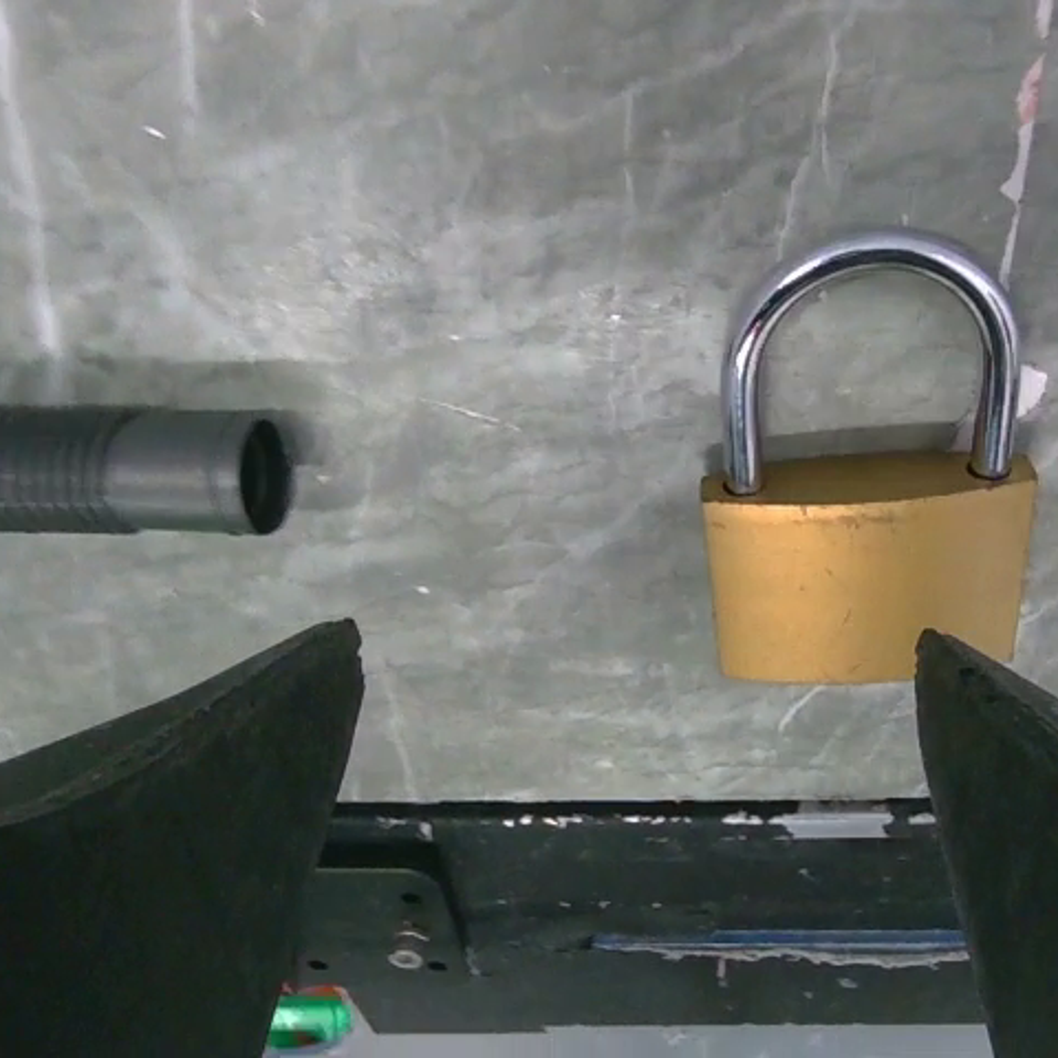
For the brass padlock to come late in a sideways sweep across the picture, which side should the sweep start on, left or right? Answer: left
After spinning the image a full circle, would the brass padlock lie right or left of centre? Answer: right
